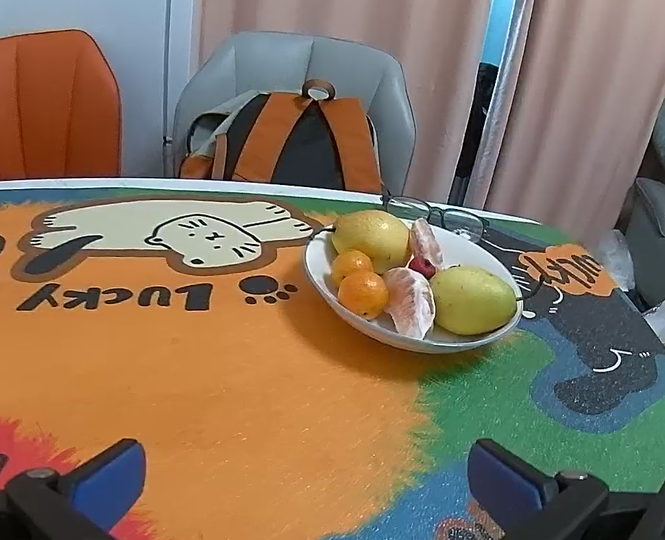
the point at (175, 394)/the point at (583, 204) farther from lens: the point at (583, 204)
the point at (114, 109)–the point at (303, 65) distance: 41.6 centimeters
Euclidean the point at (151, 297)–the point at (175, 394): 12.3 centimeters
